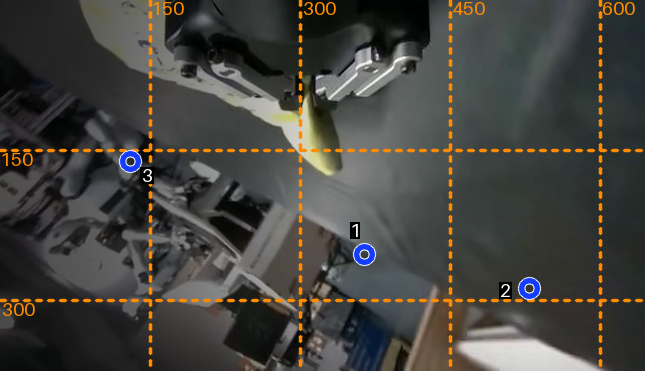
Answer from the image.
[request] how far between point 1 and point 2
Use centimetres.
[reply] 312.5
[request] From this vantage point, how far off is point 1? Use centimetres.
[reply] 343.7
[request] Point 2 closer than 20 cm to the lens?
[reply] no
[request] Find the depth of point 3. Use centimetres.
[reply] 163.5
